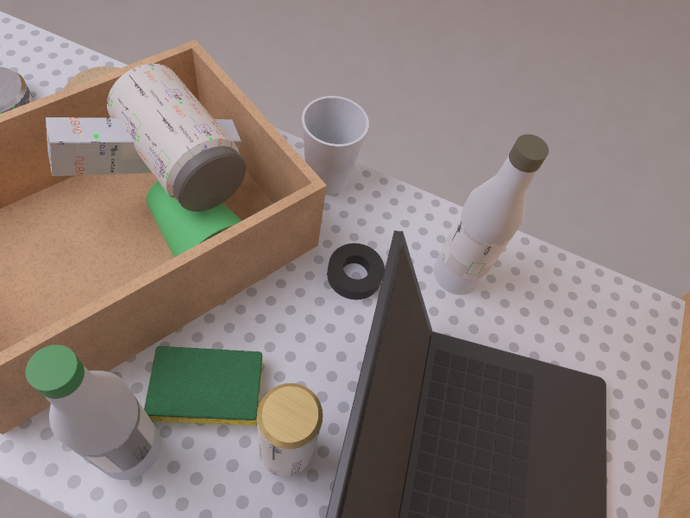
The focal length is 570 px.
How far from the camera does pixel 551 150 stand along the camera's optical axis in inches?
73.33

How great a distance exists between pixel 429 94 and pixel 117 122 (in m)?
1.504

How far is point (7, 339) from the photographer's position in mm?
589

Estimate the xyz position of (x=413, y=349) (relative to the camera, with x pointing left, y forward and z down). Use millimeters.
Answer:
(-67, 554, 88)

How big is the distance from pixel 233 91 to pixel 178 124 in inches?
4.61

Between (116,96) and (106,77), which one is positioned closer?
(116,96)

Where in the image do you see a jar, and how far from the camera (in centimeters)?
[177, 137], 54.3 centimeters

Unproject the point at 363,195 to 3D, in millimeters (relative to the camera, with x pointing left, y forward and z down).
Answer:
(-24, 741, -83)

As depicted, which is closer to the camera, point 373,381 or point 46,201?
point 373,381

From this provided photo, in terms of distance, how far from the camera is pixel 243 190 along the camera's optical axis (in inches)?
28.30

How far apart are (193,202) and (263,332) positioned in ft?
0.534

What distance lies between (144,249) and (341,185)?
0.253 meters

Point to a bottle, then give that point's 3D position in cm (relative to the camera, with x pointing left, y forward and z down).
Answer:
[95,413], at (17.7, 40.2, 11.0)

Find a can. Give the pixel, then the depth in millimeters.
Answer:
(288, 428), 448 millimeters

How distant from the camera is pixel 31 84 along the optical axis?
0.770 m

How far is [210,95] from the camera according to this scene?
27.51 inches

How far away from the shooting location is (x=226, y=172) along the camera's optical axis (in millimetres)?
567

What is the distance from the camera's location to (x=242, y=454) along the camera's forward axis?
0.561 m

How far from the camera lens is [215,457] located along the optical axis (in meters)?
0.557

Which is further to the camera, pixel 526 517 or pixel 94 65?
pixel 94 65
